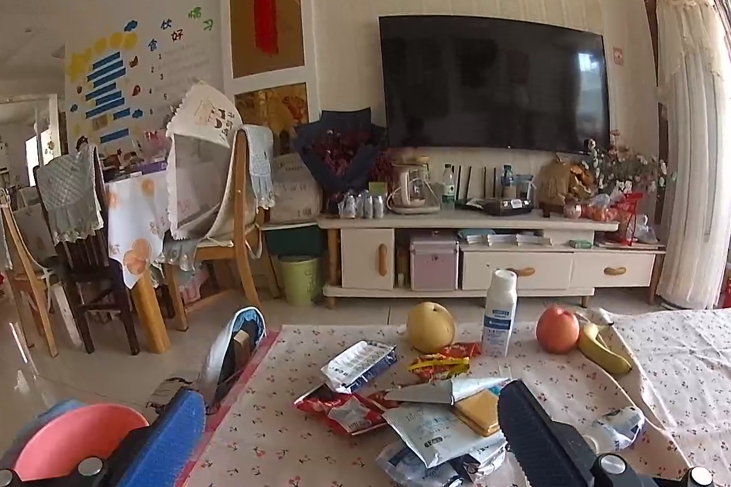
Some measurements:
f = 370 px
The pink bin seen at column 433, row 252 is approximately 21.4 centimetres in width.
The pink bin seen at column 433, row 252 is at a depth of 156.6 centimetres.
